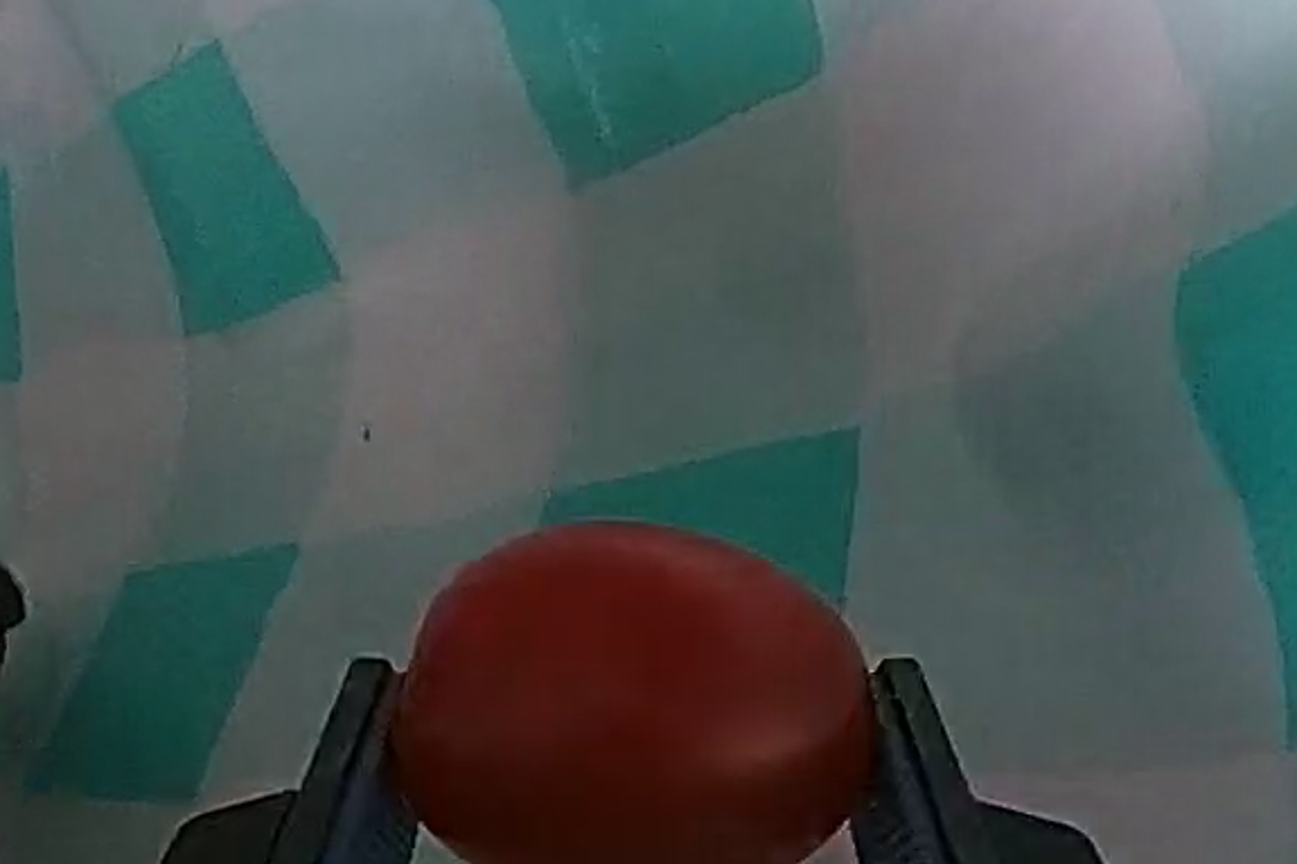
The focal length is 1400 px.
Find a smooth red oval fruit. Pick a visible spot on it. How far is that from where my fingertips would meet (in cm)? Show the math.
Where the fingertips would meet: pixel (641, 750), depth ~ 12.9 cm
Smooth red oval fruit: pixel (630, 720), depth ~ 10.5 cm
Forward = object depth - fingertip depth = 10.5 - 12.9 = -2.4 cm
Right of the fingertips ~ -0.1 cm
Down from the fingertips ~ -0.9 cm
Total distance = sqrt(forward**2 + right**2 + down**2) = sqrt((-2.4)**2 + (-0.1)**2 + (-0.9)**2) = 2.6 cm
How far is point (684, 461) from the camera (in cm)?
21.0
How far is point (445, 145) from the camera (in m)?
0.27
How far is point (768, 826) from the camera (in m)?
0.11
